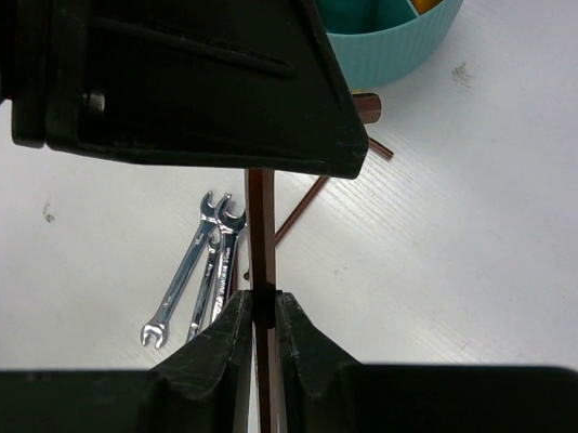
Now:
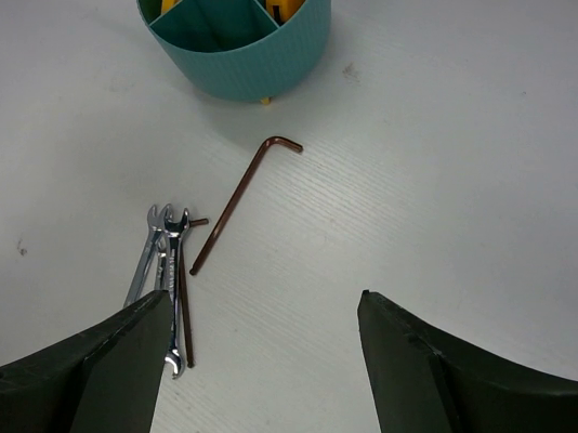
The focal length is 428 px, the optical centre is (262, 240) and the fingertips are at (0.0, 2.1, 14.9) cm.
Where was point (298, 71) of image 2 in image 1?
[408, 68]
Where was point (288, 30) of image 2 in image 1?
[419, 22]
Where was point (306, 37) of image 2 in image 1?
[430, 30]
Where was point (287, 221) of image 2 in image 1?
[363, 236]
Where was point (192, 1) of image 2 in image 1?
out of view
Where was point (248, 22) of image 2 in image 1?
out of view
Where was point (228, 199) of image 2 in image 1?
[298, 202]
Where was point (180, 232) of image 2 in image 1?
[238, 229]
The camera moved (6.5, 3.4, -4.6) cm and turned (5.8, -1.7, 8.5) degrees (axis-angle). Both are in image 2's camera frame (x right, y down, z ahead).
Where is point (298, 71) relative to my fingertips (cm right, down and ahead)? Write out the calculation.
Same point in image 1: (408, 68)
Lens distortion: small
Without the rotation = (408, 68) rotated by (-5.8, 1.7, -8.5) degrees = (393, 95)
Disparity in x = 393 - 298 = 95 px
Pixels from centre = 393 - 262 = 131 px
Depth = (focal length × move right - pixels from centre × move ahead) / disparity = (428 × 6.5 - 131 × (-4.6)) / 95 = (2782 - (-602.6)) / 95 = 3384.6 / 95 = 35.6 cm
Right of the camera = (x - centre x) × depth / focal length = (298 - 262) × 35.6 / 428 = 3.0 cm
Down from the camera = (y - centre y) × depth / focal length = (71 - 240) × 35.6 / 428 = -14.1 cm
From the fingertips = (right, down, depth) - fingertips = (3.0, -14.1, 35.6) - (0.0, 2.1, 14.9) = (3.0, -16.2, 20.7) cm
Is that point where the fingertips would close? no
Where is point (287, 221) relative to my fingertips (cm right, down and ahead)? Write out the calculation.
Same point in image 1: (363, 236)
Lens distortion: small
Without the rotation = (363, 236) rotated by (-5.8, 1.7, -8.5) degrees = (378, 263)
Disparity in x = 378 - 287 = 91 px
Pixels from centre = 378 - 262 = 116 px
Depth = (focal length × move right - pixels from centre × move ahead) / disparity = (428 × 6.5 - 116 × (-4.6)) / 91 = (2782 - (-533.6)) / 91 = 3315.6 / 91 = 36.4 cm
Right of the camera = (x - centre x) × depth / focal length = (287 - 262) × 36.4 / 428 = 2.1 cm
Down from the camera = (y - centre y) × depth / focal length = (221 - 240) × 36.4 / 428 = -1.6 cm
From the fingertips = (right, down, depth) - fingertips = (2.1, -1.6, 36.4) - (0.0, 2.1, 14.9) = (2.1, -3.7, 21.5) cm
Is that point where the fingertips would close? no
